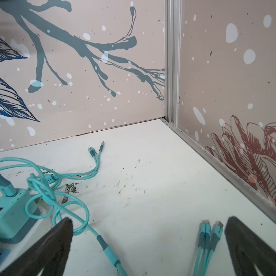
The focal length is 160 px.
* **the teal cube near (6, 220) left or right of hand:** left
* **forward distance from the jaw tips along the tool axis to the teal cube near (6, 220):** 5.3 centimetres
